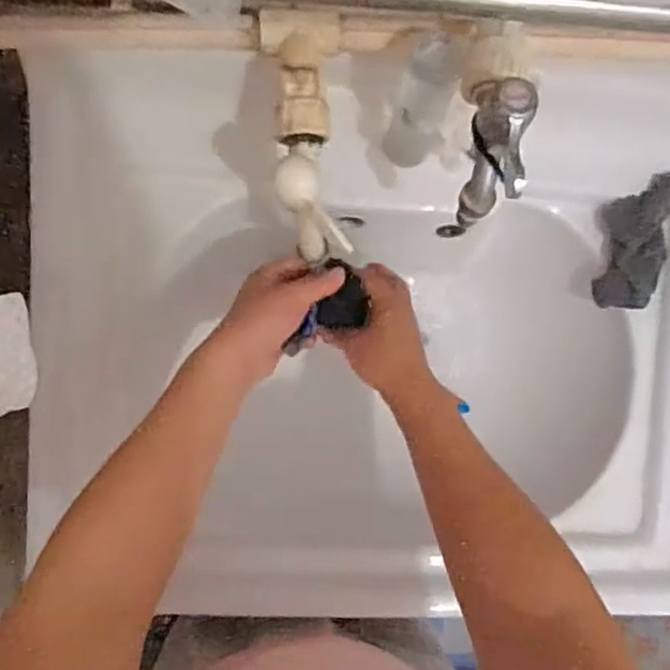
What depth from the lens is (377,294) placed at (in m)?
0.55

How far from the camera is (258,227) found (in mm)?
621

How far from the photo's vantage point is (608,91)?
65.4 centimetres

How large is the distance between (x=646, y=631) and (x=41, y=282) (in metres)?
1.50

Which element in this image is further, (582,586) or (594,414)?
(594,414)

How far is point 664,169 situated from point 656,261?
0.311 ft

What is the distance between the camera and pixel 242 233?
0.61m

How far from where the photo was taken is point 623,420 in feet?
2.09

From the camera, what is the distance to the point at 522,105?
0.39m

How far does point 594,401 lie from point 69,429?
18.97 inches

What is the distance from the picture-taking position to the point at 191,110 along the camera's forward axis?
55.9 cm

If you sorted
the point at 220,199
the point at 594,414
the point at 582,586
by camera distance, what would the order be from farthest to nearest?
the point at 594,414
the point at 220,199
the point at 582,586

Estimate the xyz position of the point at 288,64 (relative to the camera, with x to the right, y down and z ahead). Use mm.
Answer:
(-30, -177, 483)

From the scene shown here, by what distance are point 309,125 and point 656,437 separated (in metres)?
0.42

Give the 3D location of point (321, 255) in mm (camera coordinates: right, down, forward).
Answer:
(-9, -55, 503)

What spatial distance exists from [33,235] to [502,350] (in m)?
0.45

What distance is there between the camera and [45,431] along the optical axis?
0.54m

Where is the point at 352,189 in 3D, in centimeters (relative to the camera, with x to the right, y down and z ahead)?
(1.6, -12.3, 61.1)

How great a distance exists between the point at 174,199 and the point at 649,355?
440 mm

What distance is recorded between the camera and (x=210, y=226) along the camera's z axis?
59.8 cm

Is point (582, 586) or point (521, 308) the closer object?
point (582, 586)

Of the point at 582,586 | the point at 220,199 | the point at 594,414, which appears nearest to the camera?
the point at 582,586

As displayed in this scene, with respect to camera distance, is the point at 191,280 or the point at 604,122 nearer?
the point at 191,280
